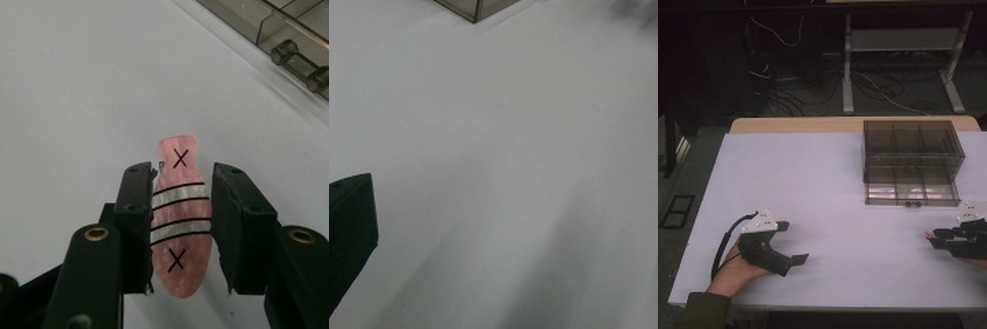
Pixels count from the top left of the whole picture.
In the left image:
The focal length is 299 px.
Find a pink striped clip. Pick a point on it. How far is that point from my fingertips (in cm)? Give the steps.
Where the fingertips would meet: pixel (175, 181), depth ≈ 11.2 cm
Pink striped clip: pixel (178, 218), depth ≈ 9.0 cm
Forward = object depth - fingertip depth = 9.0 - 11.2 = -2.2 cm
Right of the fingertips ≈ -0.1 cm
Down from the fingertips ≈ 1.0 cm
Distance = sqrt(forward^2 + right^2 + down^2) = sqrt((-2.2)^2 + (-0.1)^2 + 1.0^2) = 2.4 cm
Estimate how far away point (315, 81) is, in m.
0.149
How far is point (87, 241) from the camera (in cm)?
6.4
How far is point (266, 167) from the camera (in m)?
0.148
